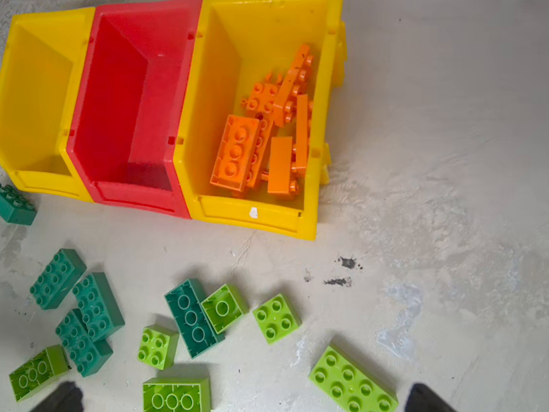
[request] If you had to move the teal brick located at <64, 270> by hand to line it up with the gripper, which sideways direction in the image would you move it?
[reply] Right.
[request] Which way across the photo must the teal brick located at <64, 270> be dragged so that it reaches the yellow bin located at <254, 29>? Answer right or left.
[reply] Right.
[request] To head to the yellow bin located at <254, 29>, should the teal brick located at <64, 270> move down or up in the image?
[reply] Up.
